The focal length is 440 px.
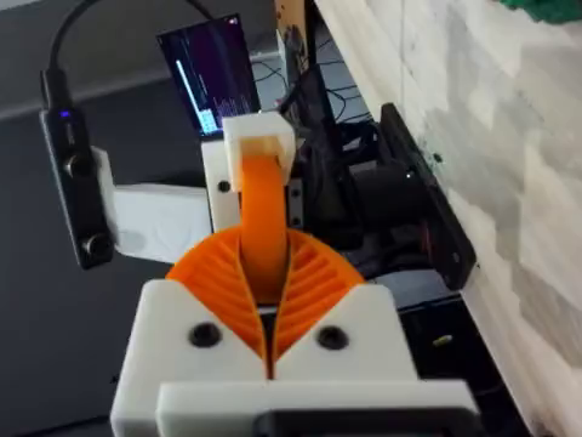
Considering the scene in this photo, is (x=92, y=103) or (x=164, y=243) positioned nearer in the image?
(x=164, y=243)

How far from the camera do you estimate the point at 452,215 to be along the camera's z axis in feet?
1.297

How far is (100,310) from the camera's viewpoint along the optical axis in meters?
2.421

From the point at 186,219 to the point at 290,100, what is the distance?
2.848ft

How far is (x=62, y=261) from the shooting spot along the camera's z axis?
8.380 ft

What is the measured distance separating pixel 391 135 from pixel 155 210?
276mm

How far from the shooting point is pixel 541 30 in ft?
0.771

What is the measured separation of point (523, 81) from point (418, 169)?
17.5 centimetres

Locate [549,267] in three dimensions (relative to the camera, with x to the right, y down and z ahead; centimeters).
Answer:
(15.5, 3.0, 28.0)

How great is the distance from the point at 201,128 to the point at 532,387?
2.356m

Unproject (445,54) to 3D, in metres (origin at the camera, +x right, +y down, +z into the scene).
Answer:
(0.115, -0.124, 0.341)

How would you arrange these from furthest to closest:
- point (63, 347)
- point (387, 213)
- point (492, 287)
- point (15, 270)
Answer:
point (15, 270) > point (63, 347) > point (387, 213) > point (492, 287)

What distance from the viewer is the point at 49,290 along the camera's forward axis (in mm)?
2466

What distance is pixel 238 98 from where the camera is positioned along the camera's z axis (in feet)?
7.825

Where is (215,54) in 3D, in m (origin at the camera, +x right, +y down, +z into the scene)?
(-0.373, -0.808, 2.142)

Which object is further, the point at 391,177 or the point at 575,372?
the point at 391,177

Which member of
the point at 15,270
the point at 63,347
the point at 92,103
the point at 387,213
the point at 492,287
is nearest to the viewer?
the point at 492,287

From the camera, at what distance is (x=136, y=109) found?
141.30 inches

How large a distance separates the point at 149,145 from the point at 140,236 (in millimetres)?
3289

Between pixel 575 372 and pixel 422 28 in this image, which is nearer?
pixel 575 372

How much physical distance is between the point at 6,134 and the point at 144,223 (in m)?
3.364

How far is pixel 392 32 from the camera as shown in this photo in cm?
43.4

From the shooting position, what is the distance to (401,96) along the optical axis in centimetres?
45.2
